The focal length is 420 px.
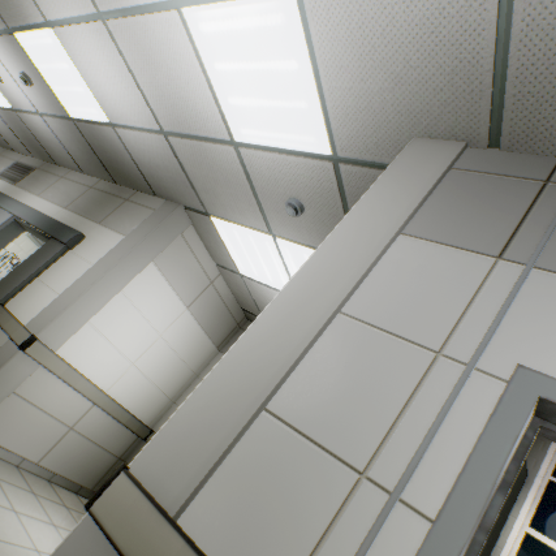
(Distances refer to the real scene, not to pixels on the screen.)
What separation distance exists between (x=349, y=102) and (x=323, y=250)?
3.39 ft

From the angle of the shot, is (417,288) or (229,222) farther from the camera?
(229,222)

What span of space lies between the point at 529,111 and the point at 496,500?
1612mm

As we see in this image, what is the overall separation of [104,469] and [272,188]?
14.3 feet

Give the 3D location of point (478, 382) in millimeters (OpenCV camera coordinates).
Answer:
(653, 343, 1348)

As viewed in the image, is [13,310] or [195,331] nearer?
[13,310]

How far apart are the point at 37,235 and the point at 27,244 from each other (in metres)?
4.03

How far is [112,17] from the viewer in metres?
3.33

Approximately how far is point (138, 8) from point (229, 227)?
211 centimetres

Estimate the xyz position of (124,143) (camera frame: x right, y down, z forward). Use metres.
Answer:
(-1.76, -1.52, 4.86)

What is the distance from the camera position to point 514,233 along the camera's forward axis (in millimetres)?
1721

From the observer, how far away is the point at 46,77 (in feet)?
16.0

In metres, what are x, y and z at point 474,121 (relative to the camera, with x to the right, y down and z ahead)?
(0.95, -0.75, 2.08)

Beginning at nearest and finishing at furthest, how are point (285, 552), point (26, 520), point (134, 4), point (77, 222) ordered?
point (285, 552) < point (134, 4) < point (26, 520) < point (77, 222)

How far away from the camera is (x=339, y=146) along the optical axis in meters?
2.75

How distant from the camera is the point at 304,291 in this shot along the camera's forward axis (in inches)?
71.5

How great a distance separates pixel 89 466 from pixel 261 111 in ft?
15.6

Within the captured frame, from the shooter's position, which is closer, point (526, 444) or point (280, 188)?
point (526, 444)

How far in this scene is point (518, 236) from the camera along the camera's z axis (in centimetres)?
171

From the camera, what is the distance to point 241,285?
18.7 ft

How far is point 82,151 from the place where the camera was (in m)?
5.89

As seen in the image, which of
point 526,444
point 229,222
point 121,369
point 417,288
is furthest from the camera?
point 121,369

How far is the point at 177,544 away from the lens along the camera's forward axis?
1220mm
